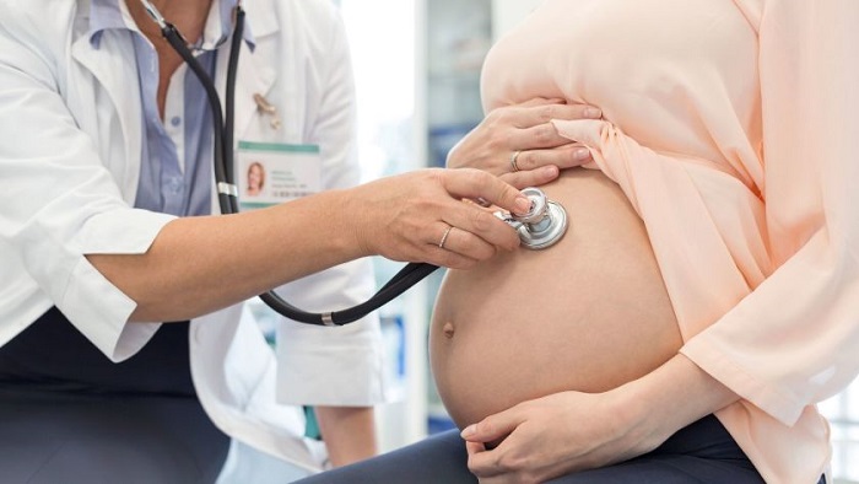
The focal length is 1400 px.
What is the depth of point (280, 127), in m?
1.52
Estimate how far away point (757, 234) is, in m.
1.14
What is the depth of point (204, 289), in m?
1.25
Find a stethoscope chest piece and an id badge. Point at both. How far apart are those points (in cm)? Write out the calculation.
Stethoscope chest piece: at (538, 221), depth ≈ 116.0 cm
Id badge: at (276, 173), depth ≈ 150.7 cm
Offset in the image plane ≈ 26.1 cm
Depth offset = 150.7 - 116.0 = 34.7 cm
Straight-line distance = √(offset in the image plane² + depth offset²) = √(26.1² + 34.7²) = 43.4 cm
